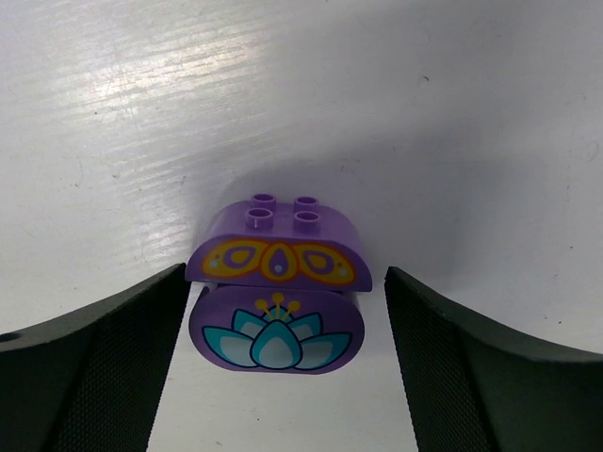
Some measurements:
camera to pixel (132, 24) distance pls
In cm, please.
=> 11.8 centimeters.
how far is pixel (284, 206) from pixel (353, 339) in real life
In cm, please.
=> 5.3 centimeters.
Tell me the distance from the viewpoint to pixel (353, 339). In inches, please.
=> 4.7 inches.
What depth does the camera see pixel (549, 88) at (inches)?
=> 4.9 inches.
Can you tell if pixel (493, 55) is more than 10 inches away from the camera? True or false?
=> False.
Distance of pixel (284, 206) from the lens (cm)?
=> 13.7 centimeters.
